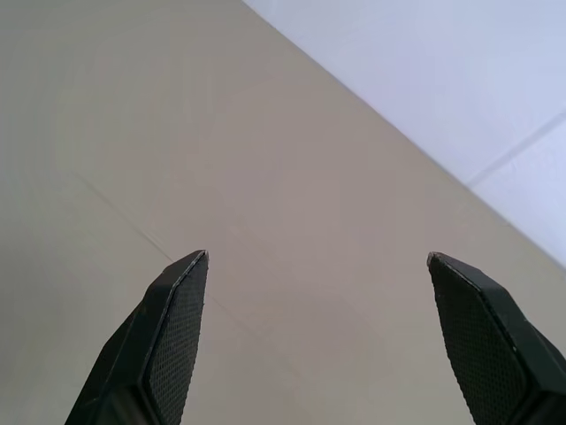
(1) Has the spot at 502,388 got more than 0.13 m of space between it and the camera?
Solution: no
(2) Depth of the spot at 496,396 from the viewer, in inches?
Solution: I'd say 2.7 in.
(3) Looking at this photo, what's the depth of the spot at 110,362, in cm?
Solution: The camera is 6.4 cm from the spot at 110,362.
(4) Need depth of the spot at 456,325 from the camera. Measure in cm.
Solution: Around 8.5 cm.
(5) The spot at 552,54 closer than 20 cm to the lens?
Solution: no
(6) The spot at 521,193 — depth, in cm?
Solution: About 46.2 cm.
